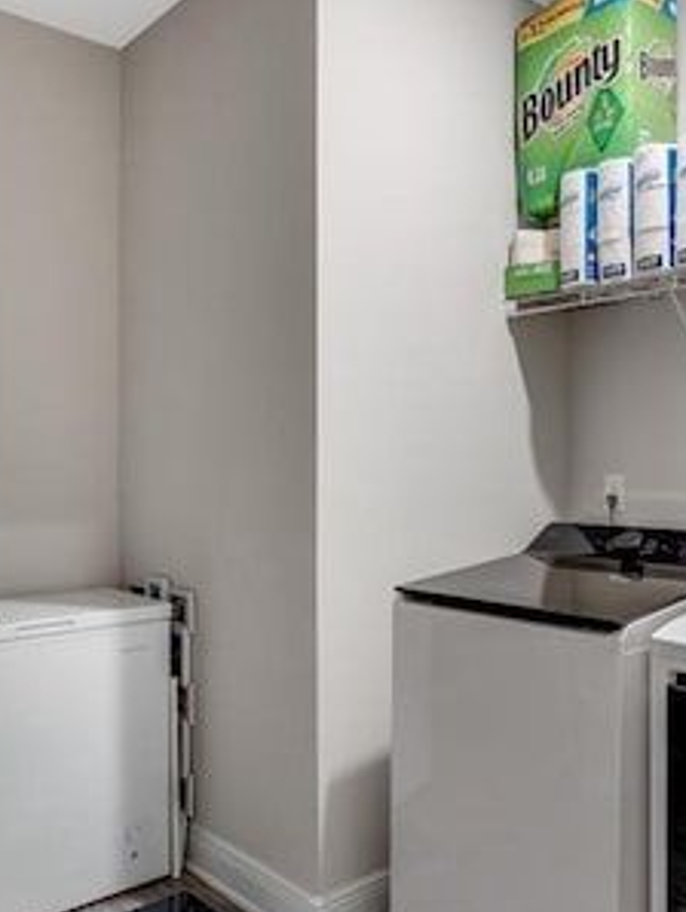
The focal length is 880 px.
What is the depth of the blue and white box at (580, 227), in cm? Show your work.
Edge pixels: (578, 168), (579, 286)
Actual size: about 31.2 cm
Apparent size = sqrt((579 - 578)^2 + (286 - 168)^2) = 118 px
Depth = focal length * actual size / apparent size = 880 * 31.2 / 118 = 232.7 cm
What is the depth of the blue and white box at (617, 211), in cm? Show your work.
Edge pixels: (614, 158), (614, 279)
Actual size: about 31.1 cm
Apparent size = 279 - 158 = 121 px
Depth = focal length * actual size / apparent size = 880 * 31.1 / 121 = 226.2 cm
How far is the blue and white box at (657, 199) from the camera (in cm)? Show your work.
Edge pixels: (655, 143), (653, 270)
Actual size: about 31.4 cm
Apparent size = sqrt((655 - 653)^2 + (270 - 143)^2) = 127 px
Depth = focal length * actual size / apparent size = 880 * 31.4 / 127 = 217.6 cm
